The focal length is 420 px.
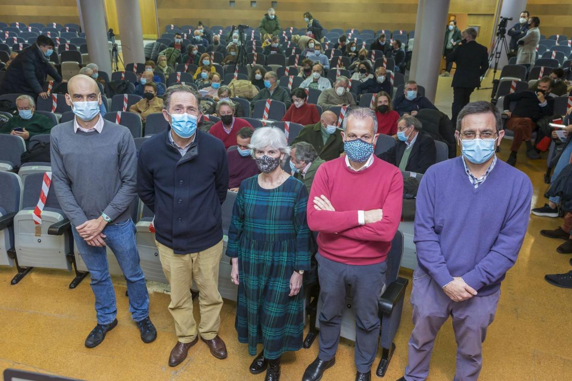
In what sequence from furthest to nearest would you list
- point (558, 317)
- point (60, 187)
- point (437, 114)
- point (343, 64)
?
point (343, 64) > point (437, 114) > point (558, 317) > point (60, 187)

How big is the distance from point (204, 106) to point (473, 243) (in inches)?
219

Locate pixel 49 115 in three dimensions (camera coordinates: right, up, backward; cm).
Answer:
(-336, 106, -591)

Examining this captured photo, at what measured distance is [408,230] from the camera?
3488 millimetres

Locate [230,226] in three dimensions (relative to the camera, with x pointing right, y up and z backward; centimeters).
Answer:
(-34, -22, -254)

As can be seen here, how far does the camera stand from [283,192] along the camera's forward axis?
2.36m

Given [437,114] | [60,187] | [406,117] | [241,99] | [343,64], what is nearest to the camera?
[60,187]

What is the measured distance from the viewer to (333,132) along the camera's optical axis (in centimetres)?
499

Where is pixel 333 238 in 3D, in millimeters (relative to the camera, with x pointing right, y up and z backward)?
(270, -270, -2340)

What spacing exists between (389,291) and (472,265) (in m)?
0.59

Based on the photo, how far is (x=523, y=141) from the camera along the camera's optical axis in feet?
23.3

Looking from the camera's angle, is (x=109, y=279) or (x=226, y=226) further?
(x=226, y=226)

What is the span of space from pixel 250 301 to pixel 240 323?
0.20 metres

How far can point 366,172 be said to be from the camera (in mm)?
2289

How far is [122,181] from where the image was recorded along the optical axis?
2.69m

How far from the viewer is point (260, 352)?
9.37ft

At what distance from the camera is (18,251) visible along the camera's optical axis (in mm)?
3629

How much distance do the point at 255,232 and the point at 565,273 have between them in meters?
2.99

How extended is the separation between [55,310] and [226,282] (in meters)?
1.41

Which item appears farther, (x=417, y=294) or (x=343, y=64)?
(x=343, y=64)

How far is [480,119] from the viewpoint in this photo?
6.89ft

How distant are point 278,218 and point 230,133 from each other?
9.80 ft

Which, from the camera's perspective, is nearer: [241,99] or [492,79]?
[241,99]
